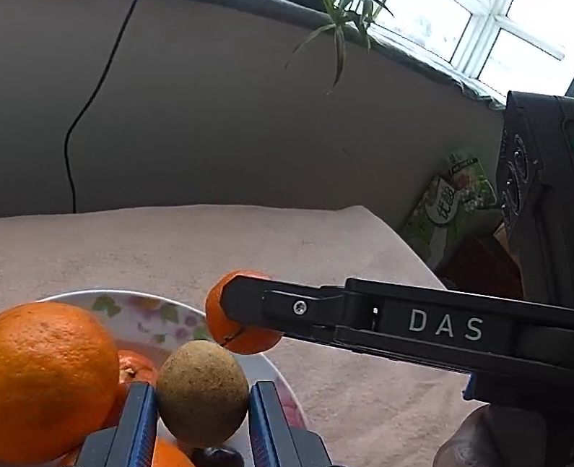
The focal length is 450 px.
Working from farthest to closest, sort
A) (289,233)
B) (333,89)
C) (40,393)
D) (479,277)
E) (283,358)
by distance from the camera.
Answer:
(479,277)
(333,89)
(289,233)
(283,358)
(40,393)

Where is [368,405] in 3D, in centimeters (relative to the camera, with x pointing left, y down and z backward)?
(-5.8, 11.3, -27.9)

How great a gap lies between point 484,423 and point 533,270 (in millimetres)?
58

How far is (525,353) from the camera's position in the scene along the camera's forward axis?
0.325ft

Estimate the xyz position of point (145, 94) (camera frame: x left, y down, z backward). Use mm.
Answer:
(141, -147, -428)

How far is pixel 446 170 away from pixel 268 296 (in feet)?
2.557

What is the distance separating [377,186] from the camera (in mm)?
775

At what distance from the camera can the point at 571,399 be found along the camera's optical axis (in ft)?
0.333

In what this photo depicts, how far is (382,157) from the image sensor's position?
73.1 centimetres

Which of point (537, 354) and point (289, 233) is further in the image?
point (289, 233)

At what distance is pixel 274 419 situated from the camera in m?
0.100

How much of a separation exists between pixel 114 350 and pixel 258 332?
0.189ft

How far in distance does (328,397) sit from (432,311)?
0.604 ft

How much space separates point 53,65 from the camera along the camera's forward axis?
0.351 meters

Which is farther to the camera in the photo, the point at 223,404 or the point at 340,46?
the point at 340,46

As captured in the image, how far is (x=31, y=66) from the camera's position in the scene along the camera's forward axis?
0.339 metres

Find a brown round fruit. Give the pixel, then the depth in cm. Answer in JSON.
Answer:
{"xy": [201, 403], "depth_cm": 11.3}

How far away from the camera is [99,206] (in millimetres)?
470
